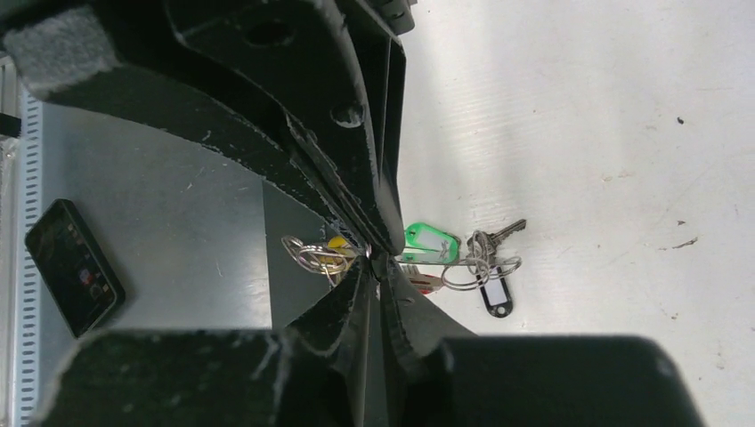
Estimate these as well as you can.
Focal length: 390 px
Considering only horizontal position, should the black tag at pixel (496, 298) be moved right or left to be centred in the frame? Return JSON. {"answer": "left"}
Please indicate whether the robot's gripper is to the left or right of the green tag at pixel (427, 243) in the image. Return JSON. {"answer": "left"}
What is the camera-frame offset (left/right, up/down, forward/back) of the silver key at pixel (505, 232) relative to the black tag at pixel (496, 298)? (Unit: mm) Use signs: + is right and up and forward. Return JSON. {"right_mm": 9, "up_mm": 55, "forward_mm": 4}
